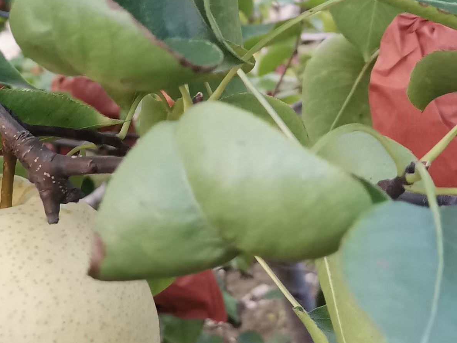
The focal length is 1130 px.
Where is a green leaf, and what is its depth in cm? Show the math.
Position in the image: (219, 197)
Edges: (99, 213), (362, 185)
Size in the image = √((362 − 99)² + (213 − 185)²) = 264 px
Actual size ≈ 7.8 cm
Distance from the camera = focal length × actual size ÷ size in the image = 1130 × 7.8 ÷ 264 = 33.4 cm
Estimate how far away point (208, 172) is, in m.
0.334
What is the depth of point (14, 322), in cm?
46.4
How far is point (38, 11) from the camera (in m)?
0.405
